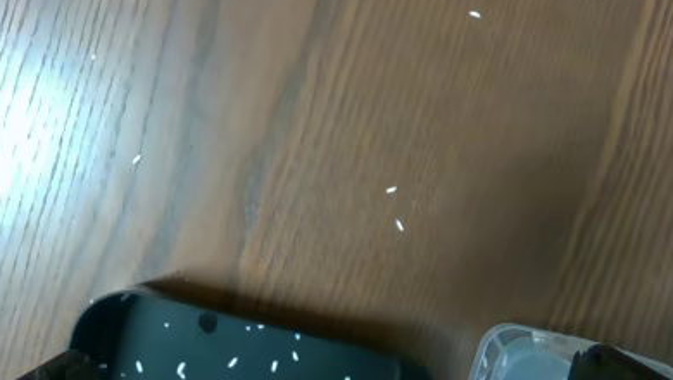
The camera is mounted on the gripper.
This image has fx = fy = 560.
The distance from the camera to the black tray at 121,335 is 30.4 centimetres.
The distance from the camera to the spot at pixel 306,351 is 32.2 centimetres.
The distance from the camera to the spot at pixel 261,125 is 31.3 centimetres.
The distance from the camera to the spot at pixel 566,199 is 34.9 centimetres.
